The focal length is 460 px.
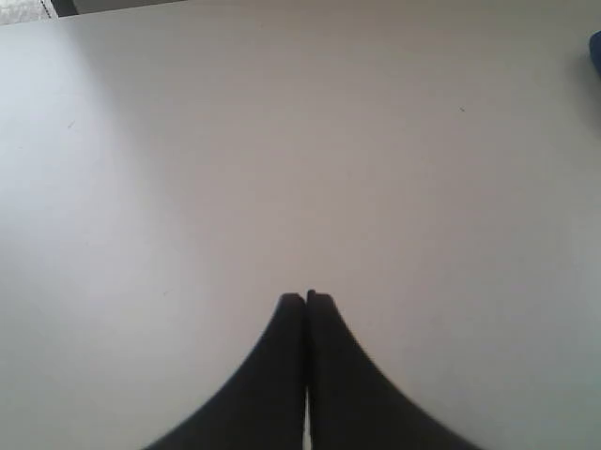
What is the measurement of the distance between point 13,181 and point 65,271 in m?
0.130

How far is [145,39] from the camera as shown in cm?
58.5

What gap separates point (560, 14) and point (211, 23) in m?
0.407

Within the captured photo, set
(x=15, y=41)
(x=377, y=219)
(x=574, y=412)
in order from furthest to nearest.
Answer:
1. (x=15, y=41)
2. (x=377, y=219)
3. (x=574, y=412)

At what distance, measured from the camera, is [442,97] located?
0.417 m

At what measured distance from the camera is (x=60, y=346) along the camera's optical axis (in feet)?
0.868

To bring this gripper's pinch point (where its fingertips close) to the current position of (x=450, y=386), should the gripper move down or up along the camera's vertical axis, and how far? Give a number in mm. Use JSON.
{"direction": "down", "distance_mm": 57}

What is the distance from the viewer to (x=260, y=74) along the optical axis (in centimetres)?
48.7

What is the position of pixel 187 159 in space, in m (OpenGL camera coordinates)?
(-0.094, 0.037, -0.389)

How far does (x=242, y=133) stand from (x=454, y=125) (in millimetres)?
180

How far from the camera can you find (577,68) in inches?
16.57

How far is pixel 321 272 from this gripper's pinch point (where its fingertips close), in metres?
0.167

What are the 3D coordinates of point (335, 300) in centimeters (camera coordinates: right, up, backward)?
(2.1, -5.6, -26.9)

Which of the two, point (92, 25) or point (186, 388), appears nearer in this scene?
point (186, 388)

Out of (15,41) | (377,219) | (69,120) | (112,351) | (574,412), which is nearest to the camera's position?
(574,412)

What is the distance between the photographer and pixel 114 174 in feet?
1.257

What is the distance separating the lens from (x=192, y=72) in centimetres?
50.7

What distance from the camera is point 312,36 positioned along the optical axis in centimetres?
54.2

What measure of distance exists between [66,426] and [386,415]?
22.2cm

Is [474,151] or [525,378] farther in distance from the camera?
[474,151]

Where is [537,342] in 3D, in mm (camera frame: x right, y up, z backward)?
(122, -71, -239)

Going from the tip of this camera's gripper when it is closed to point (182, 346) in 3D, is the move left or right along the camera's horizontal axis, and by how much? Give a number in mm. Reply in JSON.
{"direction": "left", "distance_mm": 67}

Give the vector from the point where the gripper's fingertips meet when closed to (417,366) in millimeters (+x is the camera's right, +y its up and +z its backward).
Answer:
(58, -50, -115)

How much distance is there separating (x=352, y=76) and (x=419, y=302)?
0.891 ft

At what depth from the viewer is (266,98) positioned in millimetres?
449

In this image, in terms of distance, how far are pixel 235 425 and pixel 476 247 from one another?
0.254 m
